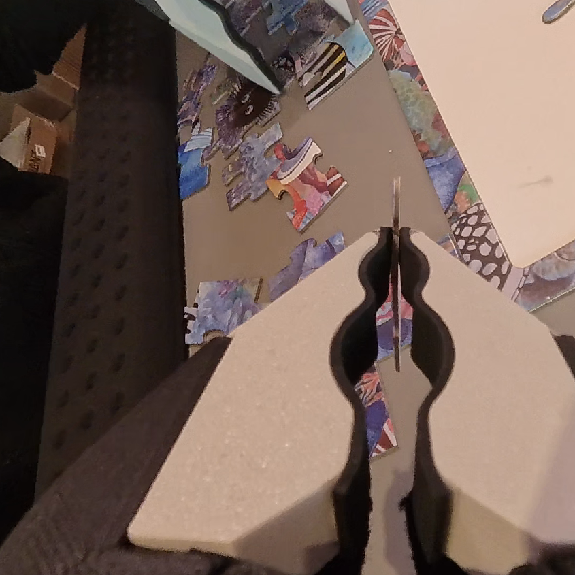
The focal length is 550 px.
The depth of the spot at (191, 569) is 6.4 cm.
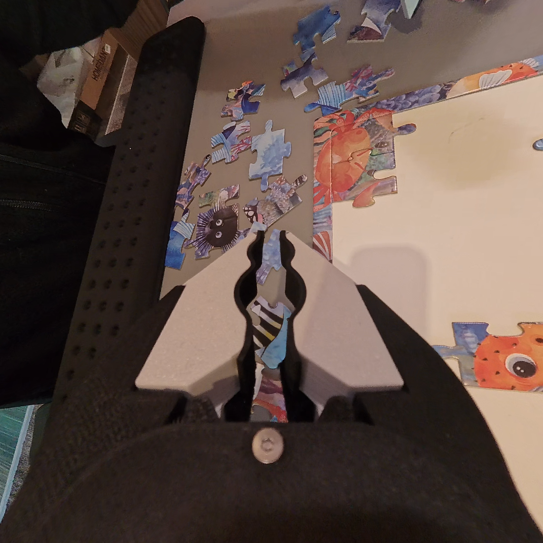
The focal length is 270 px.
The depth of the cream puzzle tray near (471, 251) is 16.3 cm.
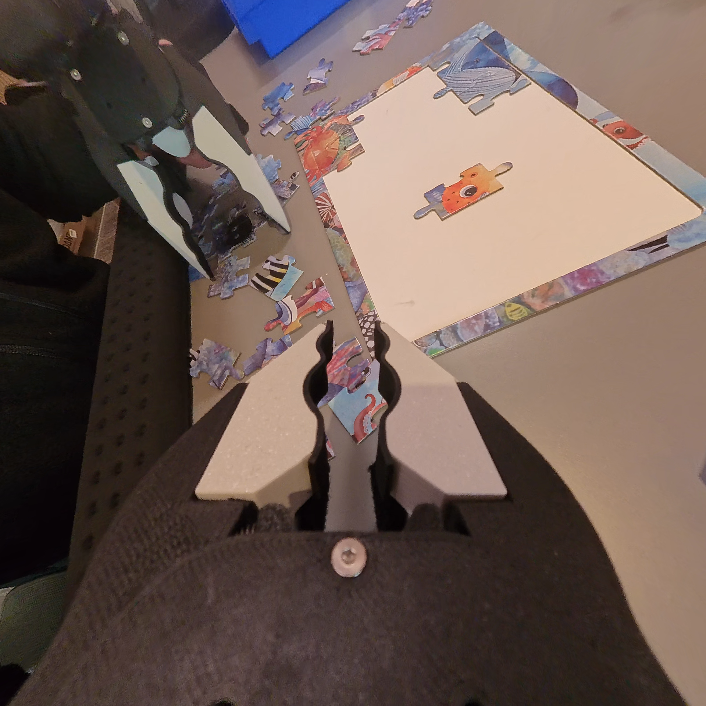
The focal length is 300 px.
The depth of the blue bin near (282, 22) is 40.2 cm.
